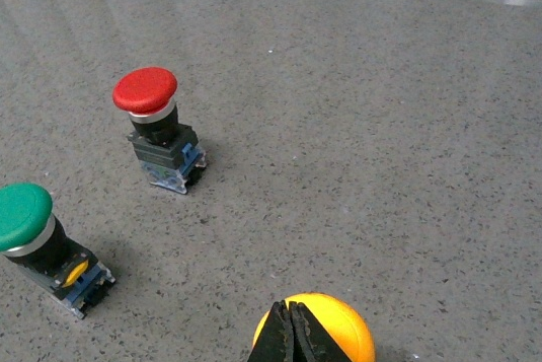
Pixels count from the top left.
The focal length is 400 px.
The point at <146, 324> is 0 centimeters above the table.
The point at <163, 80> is 8 centimeters above the table.
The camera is 21 centimeters above the table.
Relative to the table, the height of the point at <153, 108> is 7 centimeters.
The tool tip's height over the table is 11 centimeters.
